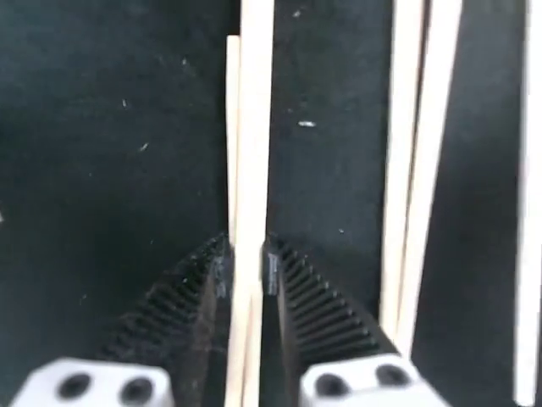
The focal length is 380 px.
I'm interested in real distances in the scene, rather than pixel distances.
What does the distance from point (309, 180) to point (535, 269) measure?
8.8 cm

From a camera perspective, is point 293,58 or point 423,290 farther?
point 423,290

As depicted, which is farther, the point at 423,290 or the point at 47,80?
the point at 423,290

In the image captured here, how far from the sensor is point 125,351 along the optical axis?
85 mm

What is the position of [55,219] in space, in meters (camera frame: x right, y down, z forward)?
(-0.068, 0.007, 0.125)

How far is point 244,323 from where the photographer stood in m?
0.135

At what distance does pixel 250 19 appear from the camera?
0.104 meters

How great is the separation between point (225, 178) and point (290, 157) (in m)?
0.021

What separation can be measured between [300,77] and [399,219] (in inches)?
2.20

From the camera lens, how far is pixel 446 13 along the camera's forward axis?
0.340 feet

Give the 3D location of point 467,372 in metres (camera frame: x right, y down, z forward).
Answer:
(0.081, 0.070, 0.155)

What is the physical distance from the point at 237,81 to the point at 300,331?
0.229ft

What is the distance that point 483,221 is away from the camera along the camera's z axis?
12.8cm

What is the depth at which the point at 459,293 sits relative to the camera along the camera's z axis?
14.1cm

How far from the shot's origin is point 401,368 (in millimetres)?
77

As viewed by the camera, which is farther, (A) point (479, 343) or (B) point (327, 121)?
(A) point (479, 343)

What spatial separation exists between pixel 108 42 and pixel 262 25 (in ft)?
0.139

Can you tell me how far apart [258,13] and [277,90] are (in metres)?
0.020

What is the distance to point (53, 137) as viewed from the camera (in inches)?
4.53

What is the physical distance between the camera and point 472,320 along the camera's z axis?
14.6 centimetres

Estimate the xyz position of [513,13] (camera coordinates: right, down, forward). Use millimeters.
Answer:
(67, -50, 103)
